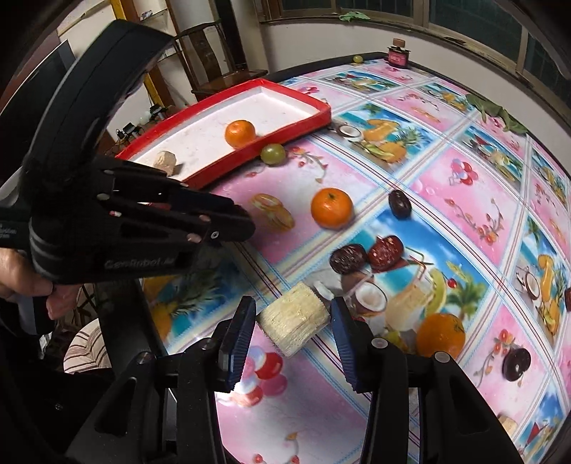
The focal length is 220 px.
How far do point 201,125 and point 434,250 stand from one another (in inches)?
14.36

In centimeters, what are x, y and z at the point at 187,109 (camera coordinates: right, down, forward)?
(-17.8, -23.4, 29.2)

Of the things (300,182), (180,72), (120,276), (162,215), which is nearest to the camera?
(120,276)

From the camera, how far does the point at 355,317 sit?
144 millimetres

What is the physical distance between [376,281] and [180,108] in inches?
89.47

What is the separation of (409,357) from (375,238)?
115mm

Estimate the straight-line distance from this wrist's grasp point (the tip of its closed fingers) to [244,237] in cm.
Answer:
6.4

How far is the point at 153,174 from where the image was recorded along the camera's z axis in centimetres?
13.5

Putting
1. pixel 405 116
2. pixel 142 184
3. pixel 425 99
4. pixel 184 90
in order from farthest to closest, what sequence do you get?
pixel 184 90, pixel 425 99, pixel 405 116, pixel 142 184

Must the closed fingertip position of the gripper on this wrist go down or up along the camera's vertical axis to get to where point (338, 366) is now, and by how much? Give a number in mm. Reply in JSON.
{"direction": "down", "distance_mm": 44}

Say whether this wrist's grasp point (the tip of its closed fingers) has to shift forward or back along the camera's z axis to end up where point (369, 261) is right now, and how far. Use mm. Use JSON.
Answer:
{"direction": "forward", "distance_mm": 25}

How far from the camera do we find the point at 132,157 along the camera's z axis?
0.283 m

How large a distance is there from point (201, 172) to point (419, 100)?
0.393m

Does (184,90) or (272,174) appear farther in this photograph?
(184,90)

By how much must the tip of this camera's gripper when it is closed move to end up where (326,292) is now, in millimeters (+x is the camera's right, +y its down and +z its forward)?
(24, -2, 26)

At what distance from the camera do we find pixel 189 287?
0.168 meters

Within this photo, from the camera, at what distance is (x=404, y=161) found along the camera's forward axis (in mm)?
210

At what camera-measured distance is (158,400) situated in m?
0.052

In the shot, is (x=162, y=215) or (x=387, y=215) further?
(x=387, y=215)

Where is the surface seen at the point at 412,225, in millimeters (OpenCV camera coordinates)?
(107, -18, 172)

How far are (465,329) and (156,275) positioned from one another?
207 millimetres

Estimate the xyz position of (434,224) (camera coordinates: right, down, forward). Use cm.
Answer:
(13.0, -1.9, 16.9)

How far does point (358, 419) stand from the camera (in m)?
0.108

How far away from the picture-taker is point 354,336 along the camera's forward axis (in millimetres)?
82

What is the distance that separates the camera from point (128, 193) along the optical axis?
0.119 meters

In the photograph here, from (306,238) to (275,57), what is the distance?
2199 millimetres

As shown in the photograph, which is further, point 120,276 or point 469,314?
point 469,314
